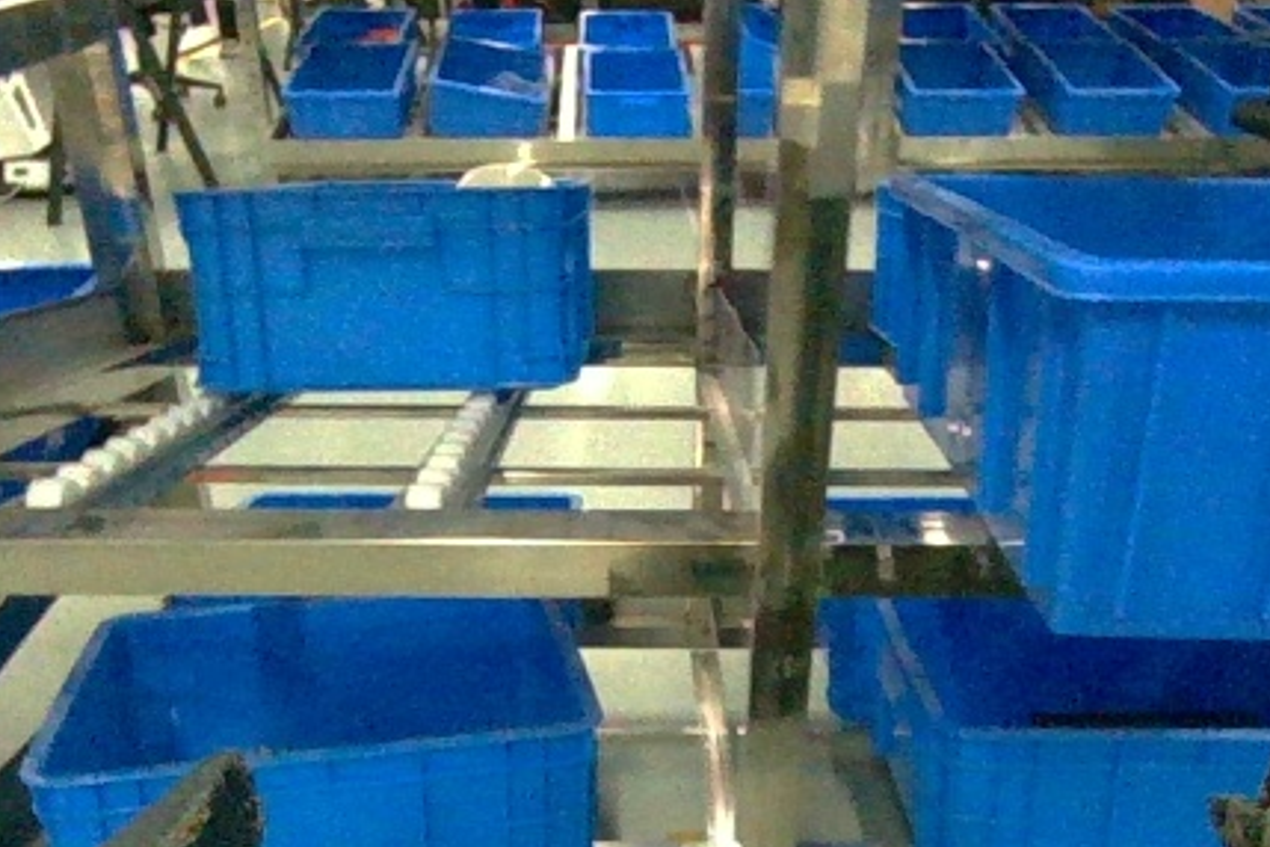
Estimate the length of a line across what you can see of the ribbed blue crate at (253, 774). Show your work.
Real size ≈ 40.7 cm
Edges: (28, 779), (593, 767)
Size in pixels = √((593 - 28)² + (779 - 767)²) = 565 px
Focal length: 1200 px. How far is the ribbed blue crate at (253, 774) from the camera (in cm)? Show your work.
Distance = focal length × real size / size in pixels = 1200 × 40.7 / 565 = 86.4 cm
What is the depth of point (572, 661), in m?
1.034
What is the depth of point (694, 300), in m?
1.368
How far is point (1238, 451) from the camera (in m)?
0.504
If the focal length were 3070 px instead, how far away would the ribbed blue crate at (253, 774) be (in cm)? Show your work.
Distance = focal length × real size / size in pixels = 3070 × 40.7 / 565 = 221.1 cm
